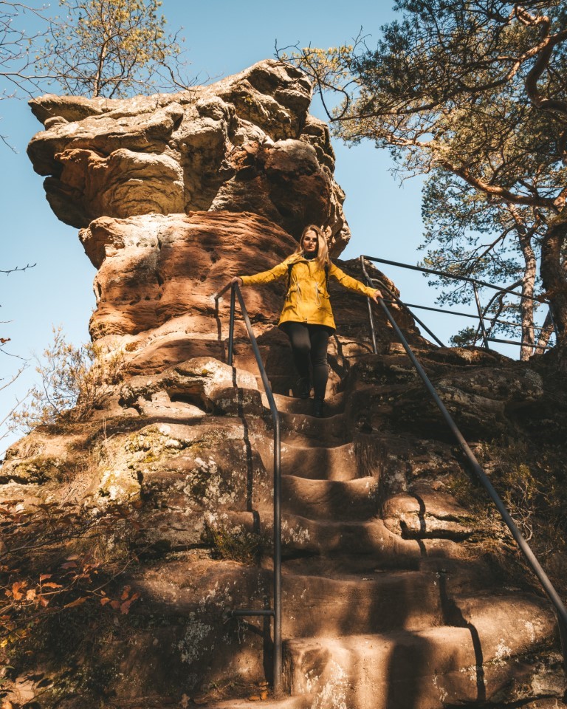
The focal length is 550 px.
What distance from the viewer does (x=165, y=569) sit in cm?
330

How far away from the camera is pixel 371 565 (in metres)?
3.58

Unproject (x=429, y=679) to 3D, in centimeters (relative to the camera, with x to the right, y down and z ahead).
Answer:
(72, 161, 274)

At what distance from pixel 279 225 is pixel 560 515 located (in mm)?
5486

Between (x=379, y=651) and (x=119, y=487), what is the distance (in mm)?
2004

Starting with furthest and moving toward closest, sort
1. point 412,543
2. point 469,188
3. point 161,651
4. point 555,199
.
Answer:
1. point 469,188
2. point 555,199
3. point 412,543
4. point 161,651

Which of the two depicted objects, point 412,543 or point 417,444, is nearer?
point 412,543

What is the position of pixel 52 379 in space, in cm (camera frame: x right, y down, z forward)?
(-236, 26, 566)

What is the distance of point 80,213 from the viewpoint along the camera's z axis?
27.5 feet

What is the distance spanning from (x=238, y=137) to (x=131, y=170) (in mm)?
1668

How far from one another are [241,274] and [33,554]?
4.34 m

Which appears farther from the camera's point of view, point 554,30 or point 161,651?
point 554,30

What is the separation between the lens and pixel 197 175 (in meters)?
7.87

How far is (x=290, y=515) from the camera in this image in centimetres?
372

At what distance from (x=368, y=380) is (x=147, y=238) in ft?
12.3

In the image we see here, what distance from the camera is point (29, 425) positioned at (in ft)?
17.2

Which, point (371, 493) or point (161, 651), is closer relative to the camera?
point (161, 651)

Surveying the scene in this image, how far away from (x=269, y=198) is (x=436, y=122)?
142 inches

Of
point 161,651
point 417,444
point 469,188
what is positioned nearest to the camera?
point 161,651

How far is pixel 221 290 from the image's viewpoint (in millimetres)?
6410

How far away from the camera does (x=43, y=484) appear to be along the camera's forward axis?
13.7ft

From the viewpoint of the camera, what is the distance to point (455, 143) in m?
9.70

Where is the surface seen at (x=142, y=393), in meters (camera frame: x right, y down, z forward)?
(-1.32, 0.36, 5.18)
